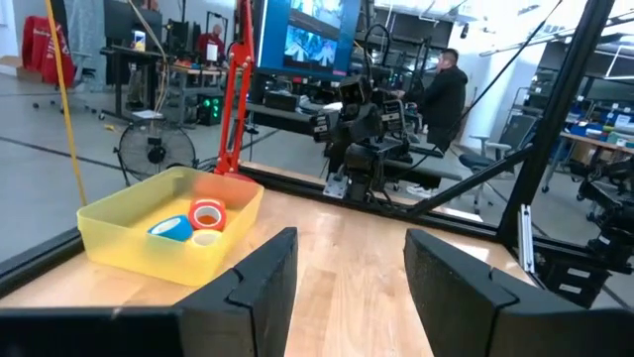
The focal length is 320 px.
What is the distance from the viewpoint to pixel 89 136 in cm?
358.9

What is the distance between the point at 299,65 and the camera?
1220 mm

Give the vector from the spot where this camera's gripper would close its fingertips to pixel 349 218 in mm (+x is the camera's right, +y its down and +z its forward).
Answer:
(56, 63, 614)

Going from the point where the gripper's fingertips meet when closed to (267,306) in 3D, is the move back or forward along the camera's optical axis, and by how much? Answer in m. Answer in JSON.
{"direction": "back", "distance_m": 0.041}

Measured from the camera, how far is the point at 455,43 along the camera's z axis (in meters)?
4.578

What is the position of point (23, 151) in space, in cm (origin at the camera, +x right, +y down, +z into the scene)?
(-268.3, -27.8, 287.5)

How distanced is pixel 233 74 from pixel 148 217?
0.314 metres

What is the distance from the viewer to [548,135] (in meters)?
0.666

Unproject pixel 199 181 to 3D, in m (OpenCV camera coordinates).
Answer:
(-0.240, 0.000, 0.641)

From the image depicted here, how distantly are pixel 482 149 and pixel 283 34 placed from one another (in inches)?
139.59

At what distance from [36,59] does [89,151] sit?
2640 mm

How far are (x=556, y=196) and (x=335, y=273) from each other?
16.431 ft

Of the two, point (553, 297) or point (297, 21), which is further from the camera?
point (297, 21)

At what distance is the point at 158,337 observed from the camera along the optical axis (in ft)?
0.117

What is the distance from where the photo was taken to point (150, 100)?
4.539 metres

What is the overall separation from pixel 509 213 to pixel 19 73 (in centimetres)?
670.3

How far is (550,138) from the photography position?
666 mm

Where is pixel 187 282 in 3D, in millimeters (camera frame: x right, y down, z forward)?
(-171, 130, 415)

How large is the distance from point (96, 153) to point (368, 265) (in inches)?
138.64

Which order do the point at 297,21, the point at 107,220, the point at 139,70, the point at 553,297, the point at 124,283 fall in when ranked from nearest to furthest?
the point at 553,297
the point at 124,283
the point at 107,220
the point at 297,21
the point at 139,70

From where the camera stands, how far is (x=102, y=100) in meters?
4.604

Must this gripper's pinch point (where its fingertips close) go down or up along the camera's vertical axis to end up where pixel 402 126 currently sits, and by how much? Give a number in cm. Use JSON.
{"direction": "up", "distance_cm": 12.1}

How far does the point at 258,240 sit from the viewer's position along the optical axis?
561mm

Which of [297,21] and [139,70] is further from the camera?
[139,70]

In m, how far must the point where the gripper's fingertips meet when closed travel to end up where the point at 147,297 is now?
0.371

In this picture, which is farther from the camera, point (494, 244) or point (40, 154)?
point (40, 154)

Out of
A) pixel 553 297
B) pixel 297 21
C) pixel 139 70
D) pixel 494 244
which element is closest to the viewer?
pixel 553 297
